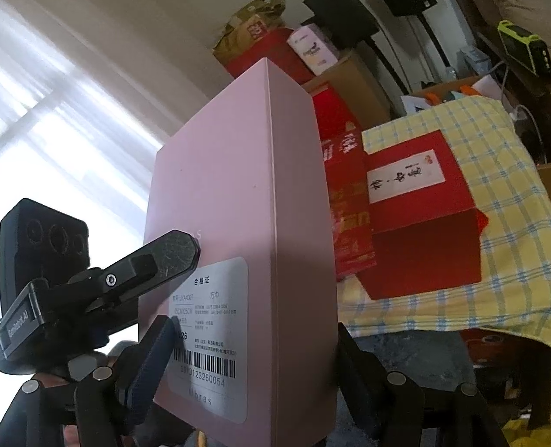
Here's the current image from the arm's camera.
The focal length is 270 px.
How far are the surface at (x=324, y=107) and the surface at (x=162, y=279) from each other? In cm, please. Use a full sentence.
A straight line from the surface at (x=324, y=107) to the surface at (x=162, y=279) would be 77.1 centimeters long.
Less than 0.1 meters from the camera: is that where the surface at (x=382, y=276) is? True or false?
false
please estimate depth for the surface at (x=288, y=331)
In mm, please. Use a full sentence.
From where the picture was taken, the surface at (x=288, y=331) is about 82 millimeters away.
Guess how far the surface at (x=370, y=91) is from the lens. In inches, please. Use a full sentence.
The surface at (x=370, y=91) appears at a camera distance of 29.7 inches.
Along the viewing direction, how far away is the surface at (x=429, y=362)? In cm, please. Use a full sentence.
The distance from the camera to the surface at (x=429, y=362) is 18.1 centimeters.
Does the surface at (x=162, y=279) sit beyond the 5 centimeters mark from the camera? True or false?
true
